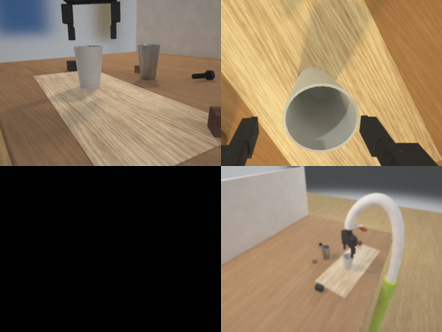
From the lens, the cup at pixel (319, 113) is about 27.5 centimetres away.
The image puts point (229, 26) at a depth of 25.6 centimetres.
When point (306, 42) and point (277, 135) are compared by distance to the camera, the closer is point (306, 42).
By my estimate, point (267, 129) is 31.8 centimetres from the camera.
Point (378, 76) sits 31.7 centimetres from the camera.
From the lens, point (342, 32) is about 28.6 centimetres away.
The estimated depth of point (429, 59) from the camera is 32.3 centimetres.
